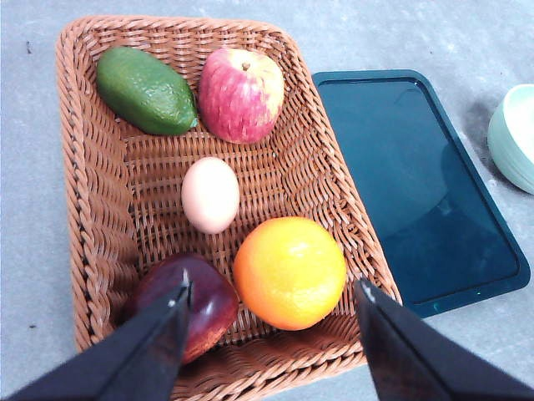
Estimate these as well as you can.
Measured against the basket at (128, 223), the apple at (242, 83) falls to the right in the image.
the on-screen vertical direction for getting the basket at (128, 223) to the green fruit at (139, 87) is up
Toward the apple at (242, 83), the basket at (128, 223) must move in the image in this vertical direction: up.
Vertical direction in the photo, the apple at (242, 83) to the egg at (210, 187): down.
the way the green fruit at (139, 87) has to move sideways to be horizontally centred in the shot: right.
